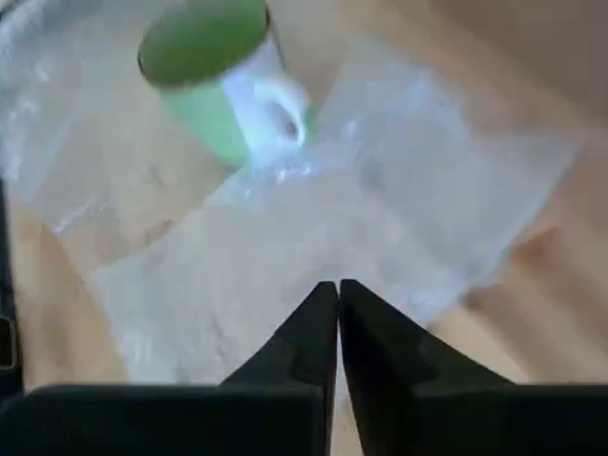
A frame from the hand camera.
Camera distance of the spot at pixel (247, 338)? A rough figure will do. around 25 cm
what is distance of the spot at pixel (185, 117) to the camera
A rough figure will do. around 26 cm
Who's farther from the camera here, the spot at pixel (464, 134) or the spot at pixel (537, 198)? the spot at pixel (464, 134)
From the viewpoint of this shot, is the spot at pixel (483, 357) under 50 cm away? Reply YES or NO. YES
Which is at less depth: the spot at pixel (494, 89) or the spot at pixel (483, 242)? the spot at pixel (483, 242)
